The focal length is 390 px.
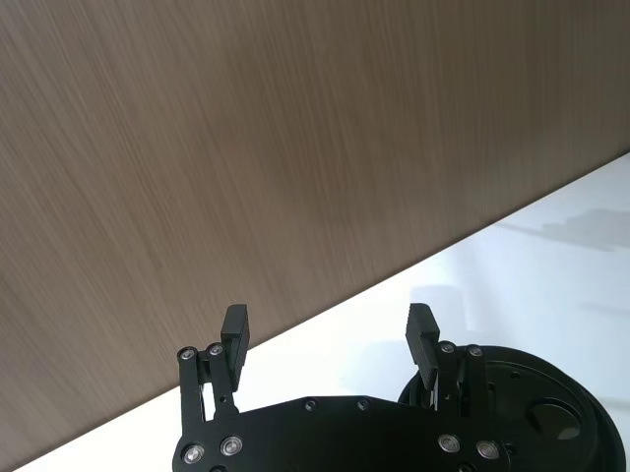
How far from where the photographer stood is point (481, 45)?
425 mm

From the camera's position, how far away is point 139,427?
1.174 feet

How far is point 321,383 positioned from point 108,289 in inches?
8.08

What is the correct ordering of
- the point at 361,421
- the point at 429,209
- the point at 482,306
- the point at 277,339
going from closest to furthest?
1. the point at 361,421
2. the point at 482,306
3. the point at 277,339
4. the point at 429,209

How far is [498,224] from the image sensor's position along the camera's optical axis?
0.51 meters

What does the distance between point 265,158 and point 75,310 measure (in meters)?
0.21

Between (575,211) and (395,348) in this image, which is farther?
(575,211)

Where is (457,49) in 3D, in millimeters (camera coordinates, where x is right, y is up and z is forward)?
(154, 203, 413)

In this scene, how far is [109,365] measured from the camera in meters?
0.35

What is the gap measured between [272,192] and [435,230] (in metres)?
0.22

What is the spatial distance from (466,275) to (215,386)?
1.157 feet

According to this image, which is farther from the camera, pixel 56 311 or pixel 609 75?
pixel 609 75

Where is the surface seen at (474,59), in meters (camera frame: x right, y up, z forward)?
(0.179, 0.198, 0.426)

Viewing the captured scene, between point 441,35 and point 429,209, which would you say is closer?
point 441,35

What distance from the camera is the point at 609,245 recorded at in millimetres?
415

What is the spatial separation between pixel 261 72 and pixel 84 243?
20.8cm

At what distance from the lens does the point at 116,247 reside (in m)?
0.33

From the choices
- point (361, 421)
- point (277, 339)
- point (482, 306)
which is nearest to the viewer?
point (361, 421)

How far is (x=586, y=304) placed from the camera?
347 millimetres

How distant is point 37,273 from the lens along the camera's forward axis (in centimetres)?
30.9

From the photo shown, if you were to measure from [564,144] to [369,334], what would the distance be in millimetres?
399

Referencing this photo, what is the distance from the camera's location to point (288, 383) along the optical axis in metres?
0.36

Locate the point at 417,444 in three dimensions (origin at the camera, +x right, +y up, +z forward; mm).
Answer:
(31, -62, 115)
